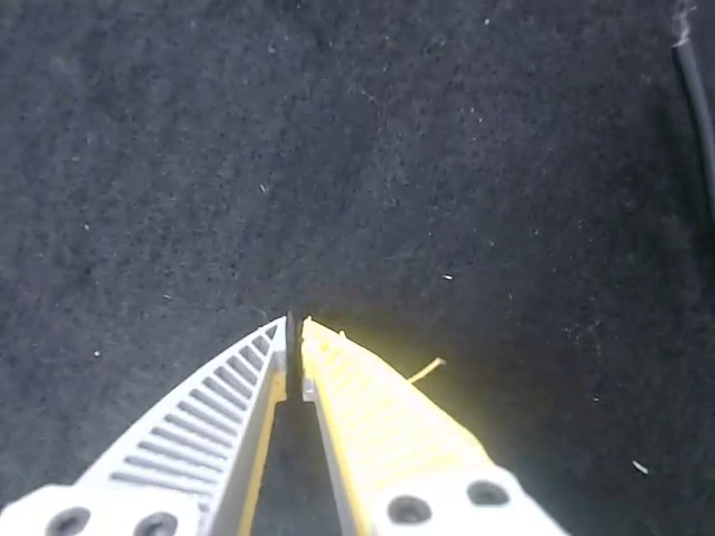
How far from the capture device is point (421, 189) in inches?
4.97

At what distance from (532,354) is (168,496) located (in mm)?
92

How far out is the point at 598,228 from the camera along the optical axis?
126mm

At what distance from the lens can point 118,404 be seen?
0.13m

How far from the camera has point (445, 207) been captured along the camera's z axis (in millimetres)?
126

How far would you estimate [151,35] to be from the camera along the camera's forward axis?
0.12 m

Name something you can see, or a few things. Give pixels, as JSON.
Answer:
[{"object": "dark cord", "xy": [695, 78]}]

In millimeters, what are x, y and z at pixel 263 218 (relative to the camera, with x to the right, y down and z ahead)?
(-20, -11, 127)

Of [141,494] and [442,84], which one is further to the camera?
[442,84]

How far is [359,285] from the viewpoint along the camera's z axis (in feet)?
0.42

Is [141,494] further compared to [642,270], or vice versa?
[642,270]

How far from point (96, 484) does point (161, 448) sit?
1.1 centimetres

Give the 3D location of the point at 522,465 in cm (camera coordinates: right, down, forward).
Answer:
(4.5, 5.1, 12.8)

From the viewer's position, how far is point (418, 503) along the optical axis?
7.2 cm

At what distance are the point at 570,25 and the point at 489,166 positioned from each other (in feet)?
0.13

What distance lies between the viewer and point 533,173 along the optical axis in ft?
0.41

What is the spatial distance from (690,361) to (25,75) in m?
0.18
